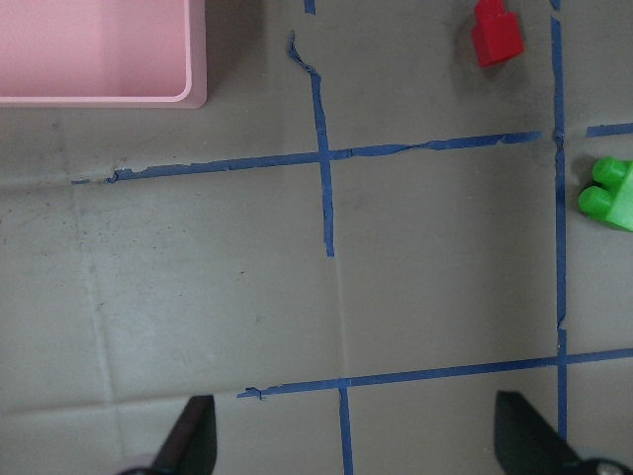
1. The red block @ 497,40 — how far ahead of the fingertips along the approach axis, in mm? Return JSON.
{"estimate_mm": 276}
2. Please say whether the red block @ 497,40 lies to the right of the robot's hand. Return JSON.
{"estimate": true}
